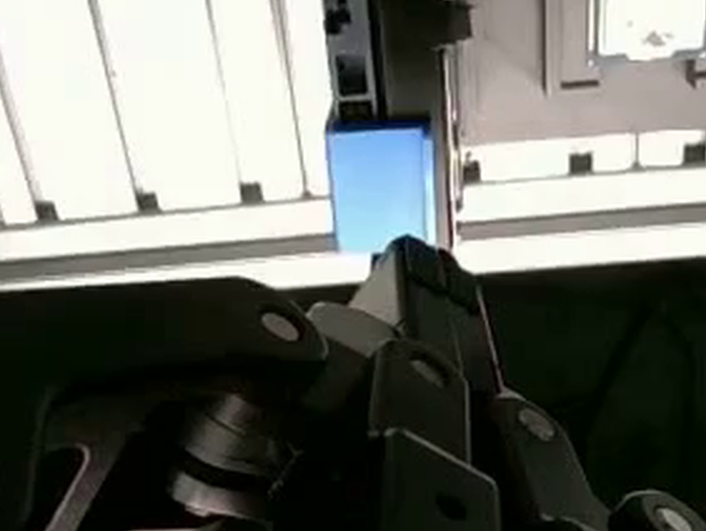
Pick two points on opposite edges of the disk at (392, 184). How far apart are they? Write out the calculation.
Real span ≈ 2.0 cm
Edges: (331, 186), (434, 183)
Span in the image = √((434 − 331)² + (186 − 183)²) = 103 px
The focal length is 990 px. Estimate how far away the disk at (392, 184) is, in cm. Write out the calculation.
Depth = focal length × real span ÷ span in the image = 990 × 2.0 ÷ 103 = 19.2 cm
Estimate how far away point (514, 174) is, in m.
0.36
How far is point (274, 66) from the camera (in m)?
0.34
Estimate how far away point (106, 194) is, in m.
0.37
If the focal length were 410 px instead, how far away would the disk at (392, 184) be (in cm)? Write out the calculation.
Depth = focal length × real span ÷ span in the image = 410 × 2.0 ÷ 103 = 8.0 cm
